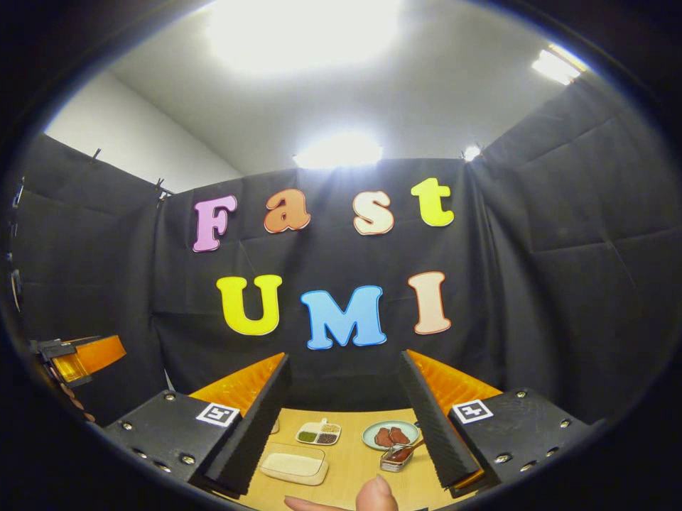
Question: So how far away from us is the point at (374, 144) in this picture? In inches, please. No need to be exact. Digits only.
Answer: 108

Question: how far away is the point at (264, 158) from the camera in this shot
In inches, please. No need to be exact. Digits only.
Answer: 113

Question: How far is it from the point at (168, 265) over to the point at (398, 165)? In inches, please. No need to be exact. Digits only.
Answer: 54

Question: From the camera's point of view, is the point at (491, 353) or the point at (305, 126) farther away?
Answer: point at (305, 126)

